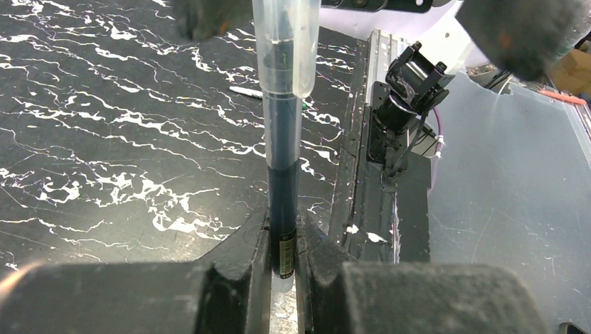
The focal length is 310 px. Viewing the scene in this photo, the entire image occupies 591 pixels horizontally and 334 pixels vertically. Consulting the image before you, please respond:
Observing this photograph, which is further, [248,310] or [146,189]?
[146,189]

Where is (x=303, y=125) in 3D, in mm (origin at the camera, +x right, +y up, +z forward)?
(13, 68, 508)

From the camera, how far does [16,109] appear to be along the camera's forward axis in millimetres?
394

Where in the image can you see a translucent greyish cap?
(285, 40)

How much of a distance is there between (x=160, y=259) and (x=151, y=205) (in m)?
0.07

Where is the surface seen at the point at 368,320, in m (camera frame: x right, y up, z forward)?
(0.007, -0.015, 0.031)

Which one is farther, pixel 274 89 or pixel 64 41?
pixel 64 41

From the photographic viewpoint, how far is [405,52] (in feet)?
1.45

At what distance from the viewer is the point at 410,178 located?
0.50 meters

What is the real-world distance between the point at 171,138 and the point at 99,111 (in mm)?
109

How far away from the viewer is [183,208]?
1.246ft

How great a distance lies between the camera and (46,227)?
0.33 meters

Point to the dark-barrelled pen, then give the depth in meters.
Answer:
(282, 154), 0.088 meters

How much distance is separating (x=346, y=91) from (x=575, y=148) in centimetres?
53.6

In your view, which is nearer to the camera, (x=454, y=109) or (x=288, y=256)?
(x=288, y=256)

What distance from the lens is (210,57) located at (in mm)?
540

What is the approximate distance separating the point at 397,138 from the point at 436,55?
15.3cm

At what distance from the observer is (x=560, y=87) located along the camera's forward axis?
219.5cm

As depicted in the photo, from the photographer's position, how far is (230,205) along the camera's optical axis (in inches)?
15.72
